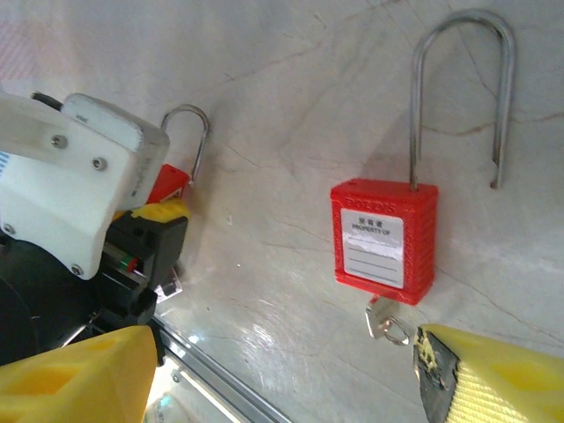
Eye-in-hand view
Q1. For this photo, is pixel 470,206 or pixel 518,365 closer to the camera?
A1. pixel 518,365

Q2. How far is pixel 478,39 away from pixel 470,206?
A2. about 2 inches

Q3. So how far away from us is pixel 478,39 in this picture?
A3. about 4 inches

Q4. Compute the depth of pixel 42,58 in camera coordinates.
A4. about 15 inches

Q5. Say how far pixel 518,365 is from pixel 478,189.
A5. about 3 inches

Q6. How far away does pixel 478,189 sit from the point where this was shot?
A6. about 5 inches

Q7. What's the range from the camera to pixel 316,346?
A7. about 9 inches

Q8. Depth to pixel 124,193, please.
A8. about 6 inches

